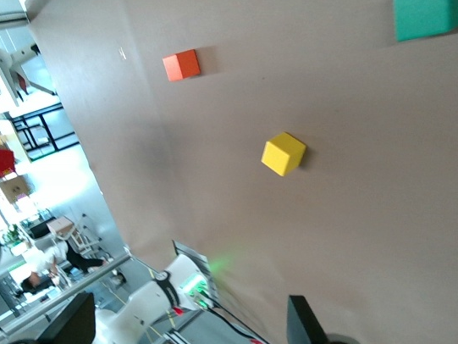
The red block at pixel (181, 65) measures 6.5 cm across.
The image puts the green cube at pixel (429, 8) at a depth of 32.1 cm.
